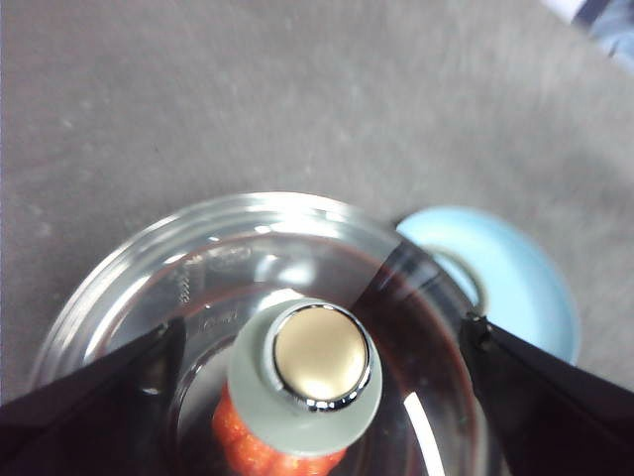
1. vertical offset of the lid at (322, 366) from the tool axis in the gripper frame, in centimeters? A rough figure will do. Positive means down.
4
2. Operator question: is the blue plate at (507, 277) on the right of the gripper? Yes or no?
yes
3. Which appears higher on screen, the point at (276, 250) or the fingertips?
the point at (276, 250)
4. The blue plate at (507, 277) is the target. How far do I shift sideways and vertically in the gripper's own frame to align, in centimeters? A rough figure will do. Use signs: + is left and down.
[-19, 13]
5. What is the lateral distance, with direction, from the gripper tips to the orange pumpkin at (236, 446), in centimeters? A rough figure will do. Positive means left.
4
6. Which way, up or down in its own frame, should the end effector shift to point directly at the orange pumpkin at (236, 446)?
down
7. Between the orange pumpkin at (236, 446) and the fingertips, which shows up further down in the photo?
the orange pumpkin at (236, 446)
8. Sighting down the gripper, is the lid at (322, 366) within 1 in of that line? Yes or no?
no
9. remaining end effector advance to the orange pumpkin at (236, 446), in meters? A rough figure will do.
0.04
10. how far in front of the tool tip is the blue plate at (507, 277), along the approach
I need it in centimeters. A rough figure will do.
31
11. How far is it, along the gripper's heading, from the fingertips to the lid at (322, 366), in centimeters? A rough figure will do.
3
